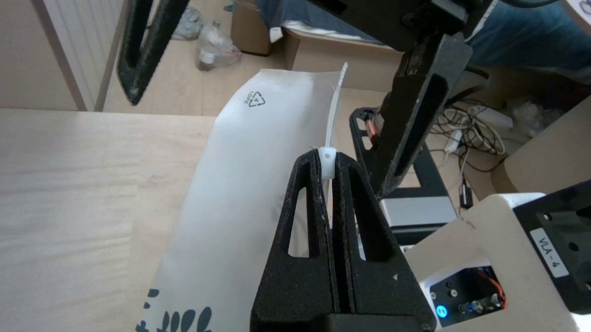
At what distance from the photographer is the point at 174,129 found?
33.7 centimetres

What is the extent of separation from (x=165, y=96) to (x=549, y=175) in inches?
67.00

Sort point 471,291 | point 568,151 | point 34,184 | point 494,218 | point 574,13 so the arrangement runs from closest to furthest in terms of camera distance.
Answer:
1. point 34,184
2. point 494,218
3. point 471,291
4. point 574,13
5. point 568,151

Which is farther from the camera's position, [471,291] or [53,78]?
[471,291]

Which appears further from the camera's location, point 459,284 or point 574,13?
point 574,13

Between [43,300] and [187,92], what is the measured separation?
130.0 cm

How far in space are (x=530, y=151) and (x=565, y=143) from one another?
139 mm

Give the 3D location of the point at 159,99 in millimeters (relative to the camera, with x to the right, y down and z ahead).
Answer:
(-579, -286, 1354)

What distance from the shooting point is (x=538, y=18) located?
1.34 m

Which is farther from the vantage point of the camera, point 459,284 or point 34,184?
point 459,284

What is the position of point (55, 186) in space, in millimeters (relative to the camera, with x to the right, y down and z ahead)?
(-207, 18, 272)

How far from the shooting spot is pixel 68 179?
0.28 metres

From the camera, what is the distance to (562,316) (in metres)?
0.24

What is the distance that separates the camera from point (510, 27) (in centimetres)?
137.3

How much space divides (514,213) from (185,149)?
32.3 cm

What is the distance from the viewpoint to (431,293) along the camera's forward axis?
48.5 centimetres

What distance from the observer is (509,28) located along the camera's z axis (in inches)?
54.42

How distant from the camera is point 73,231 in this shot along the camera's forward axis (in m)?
0.26

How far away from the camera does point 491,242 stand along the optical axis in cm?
31.1

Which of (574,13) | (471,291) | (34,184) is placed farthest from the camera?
(574,13)

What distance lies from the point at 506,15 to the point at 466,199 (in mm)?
802

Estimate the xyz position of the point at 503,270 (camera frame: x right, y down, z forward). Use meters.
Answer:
(0.199, 0.100, 0.296)

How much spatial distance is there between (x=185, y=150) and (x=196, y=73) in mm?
1293
